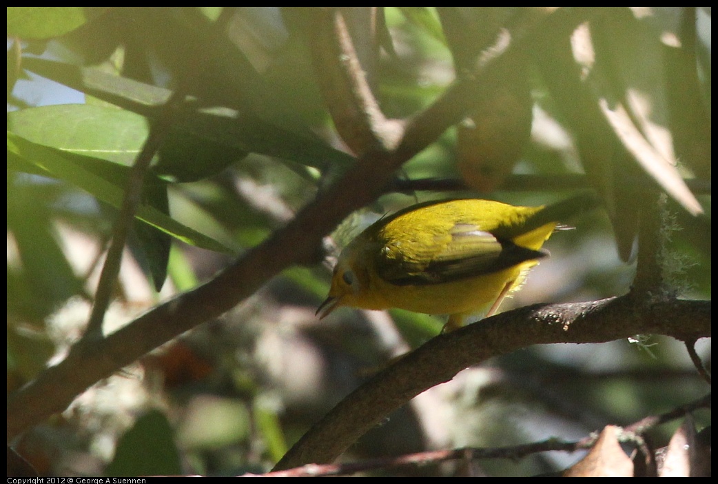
If I drew a straight line from the yellow bird seen at (446, 258) to the green leaf seen at (195, 125), how long would it be?
Answer: approximately 0.117 metres
If I drew a straight line from the tree branch seen at (278, 245) to the drooping leaf seen at (98, 185), how long would it be?
Answer: approximately 0.061 metres
If I drew a straight line from pixel (295, 364) to pixel (54, 324), how long would it be?
Answer: approximately 0.143 metres
If I drew a straight line from pixel (114, 153) to pixel (619, 102), how long would it be?
Answer: approximately 0.159 metres
How far off is the tree branch seen at (278, 245) from whoever took this picture?
Answer: approximately 0.298 metres
What's the z-distance of the green leaf seen at (195, 125) from the camera?
Answer: approximately 0.335 metres
distance from camera to the yellow bird?
Answer: approximately 0.398 metres
Estimate the camera's range to pixel (295, 364).
Answer: approximately 0.550 metres
